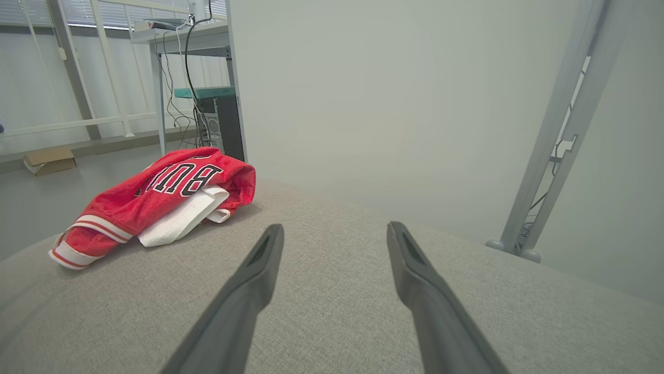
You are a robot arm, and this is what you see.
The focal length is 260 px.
1. In three-dimensional space, how far apart are the garment located at column 156, row 203 and the spot at column 287, row 301? Tell me briefly.
Approximately 22.0 cm.
2. Please determine how far apart the spot at column 518, row 277 and the spot at column 316, row 100 are. Tell me briefly.
Just about 66.0 cm.
3. Depth to the spot at column 529, row 80, please. Tell me briefly.
About 47.4 cm from the camera.
4. What is the depth value of the garment located at column 156, row 203? Tell me briefly.
Depth: 32.8 cm.
5. Is it the case that the spot at column 467, row 174 is closer to the camera than the spot at column 175, row 34?
Yes.
6. Which is further off, the spot at column 197, row 49 or the spot at column 316, row 100? Tell me briefly.
the spot at column 197, row 49
